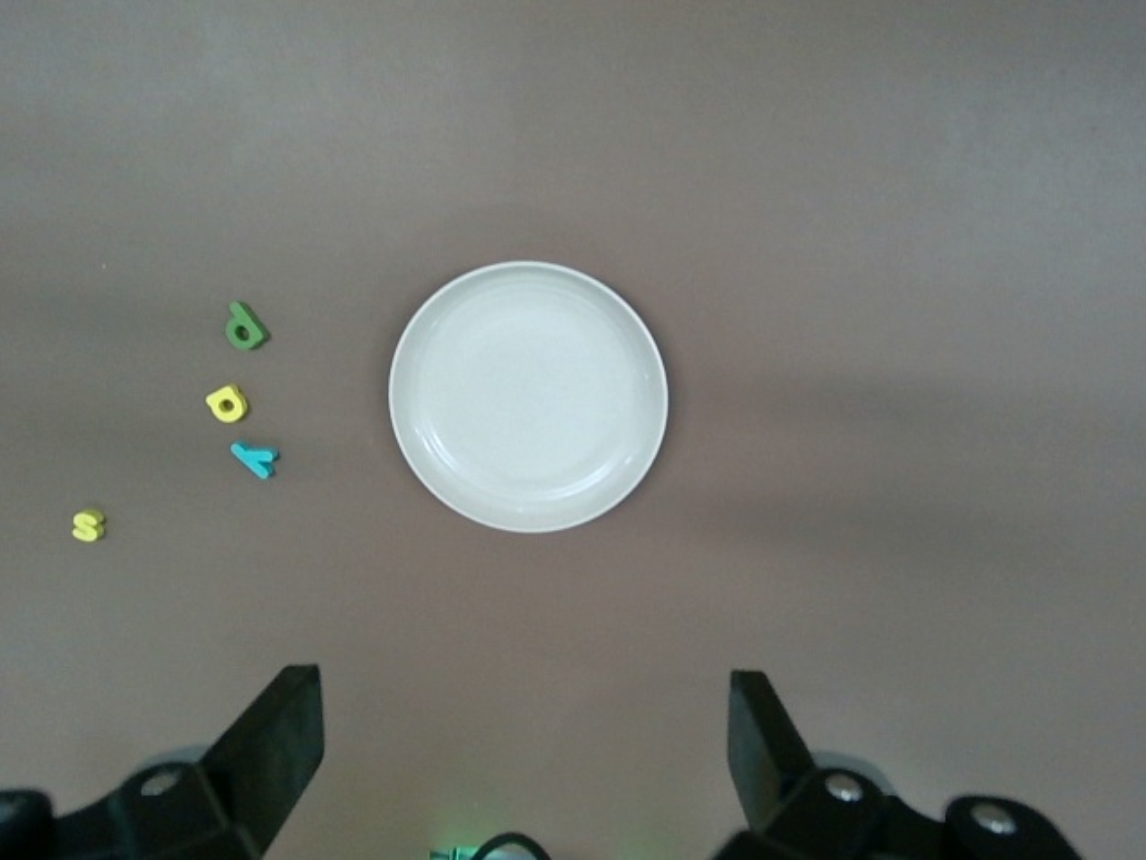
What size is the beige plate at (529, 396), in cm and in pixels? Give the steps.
Physical span ≈ 20.0 cm
Edge pixels: (389, 397), (668, 397)
Span in pixels = 668 − 389 = 279 px
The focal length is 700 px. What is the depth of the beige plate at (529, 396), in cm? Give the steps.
Depth = focal length × physical span ÷ span in pixels = 700 × 20.0 ÷ 279 = 50.2 cm
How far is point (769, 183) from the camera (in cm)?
46.8
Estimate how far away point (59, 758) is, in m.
0.640
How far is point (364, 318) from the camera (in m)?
0.506
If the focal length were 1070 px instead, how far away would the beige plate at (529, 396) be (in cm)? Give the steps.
Depth = focal length × physical span ÷ span in pixels = 1070 × 20.0 ÷ 279 = 76.7 cm
